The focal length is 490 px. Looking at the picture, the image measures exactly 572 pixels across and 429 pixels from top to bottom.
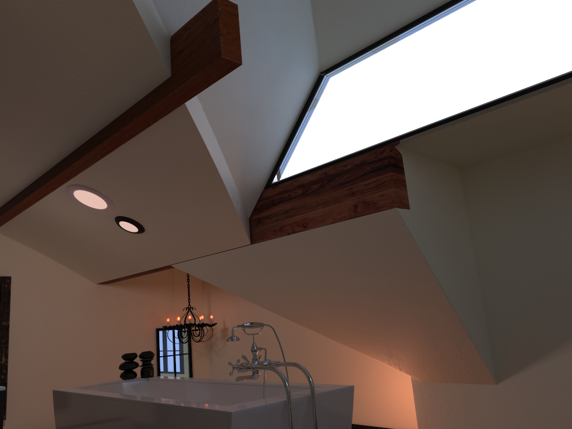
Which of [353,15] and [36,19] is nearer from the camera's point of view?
[36,19]

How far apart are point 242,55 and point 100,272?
3105 mm

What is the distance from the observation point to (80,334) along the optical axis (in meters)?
5.07

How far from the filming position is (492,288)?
300 centimetres

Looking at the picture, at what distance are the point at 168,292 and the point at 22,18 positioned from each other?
13.3 ft

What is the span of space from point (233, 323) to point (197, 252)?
2.06 meters

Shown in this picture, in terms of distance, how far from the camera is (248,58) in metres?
2.69

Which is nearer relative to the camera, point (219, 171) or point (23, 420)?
point (219, 171)

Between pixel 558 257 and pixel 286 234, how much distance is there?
158 cm

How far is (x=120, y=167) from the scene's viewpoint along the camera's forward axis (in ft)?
10.0

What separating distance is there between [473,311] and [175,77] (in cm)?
212

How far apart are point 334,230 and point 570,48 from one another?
1463 mm

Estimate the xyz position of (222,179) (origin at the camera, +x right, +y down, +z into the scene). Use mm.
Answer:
(-372, -321, 2878)

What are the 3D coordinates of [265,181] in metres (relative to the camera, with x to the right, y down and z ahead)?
(-0.14, -0.36, 3.37)

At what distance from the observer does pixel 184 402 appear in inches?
96.0

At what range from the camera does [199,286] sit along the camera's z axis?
6.16m

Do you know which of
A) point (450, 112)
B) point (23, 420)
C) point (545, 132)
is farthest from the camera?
point (23, 420)

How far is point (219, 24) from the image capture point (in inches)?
78.8

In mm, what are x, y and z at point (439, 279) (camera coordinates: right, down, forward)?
(850, 251, 2743)

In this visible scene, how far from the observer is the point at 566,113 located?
8.01 feet

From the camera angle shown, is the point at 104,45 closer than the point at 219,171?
Yes

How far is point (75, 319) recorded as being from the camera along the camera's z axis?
5058 mm

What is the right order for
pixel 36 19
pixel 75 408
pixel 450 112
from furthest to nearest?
pixel 75 408, pixel 450 112, pixel 36 19
